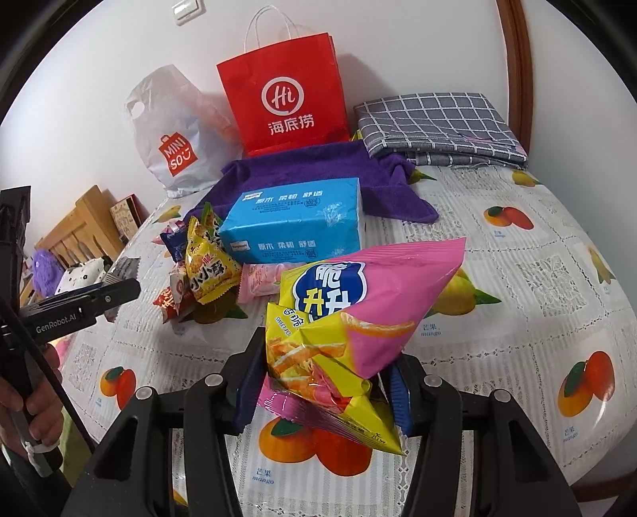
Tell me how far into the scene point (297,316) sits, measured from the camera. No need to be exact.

Around 10 cm.

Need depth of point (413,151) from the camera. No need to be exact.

Maybe 37 cm.

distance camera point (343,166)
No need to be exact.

It's 43 cm away.

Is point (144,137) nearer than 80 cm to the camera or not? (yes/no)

yes

